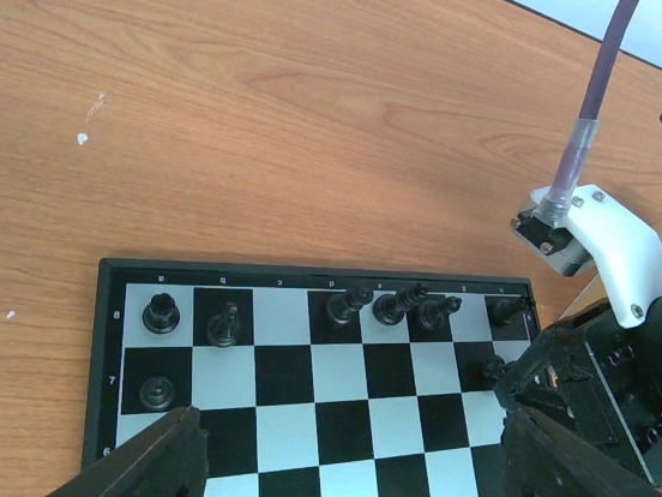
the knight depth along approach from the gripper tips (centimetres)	12.3
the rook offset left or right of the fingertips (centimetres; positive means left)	+8.9
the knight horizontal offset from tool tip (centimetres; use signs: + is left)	+6.4
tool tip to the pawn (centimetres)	15.4
